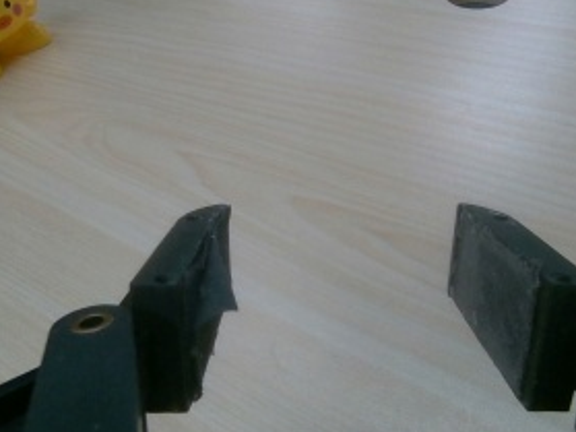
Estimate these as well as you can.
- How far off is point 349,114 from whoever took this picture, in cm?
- 28.6 cm
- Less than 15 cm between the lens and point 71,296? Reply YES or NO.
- NO
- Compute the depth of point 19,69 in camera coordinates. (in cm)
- 39.3 cm
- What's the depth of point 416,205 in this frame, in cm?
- 23.1 cm
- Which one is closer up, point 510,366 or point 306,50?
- point 510,366
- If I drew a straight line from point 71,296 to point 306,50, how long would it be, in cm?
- 23.8 cm
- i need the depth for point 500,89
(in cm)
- 28.0 cm
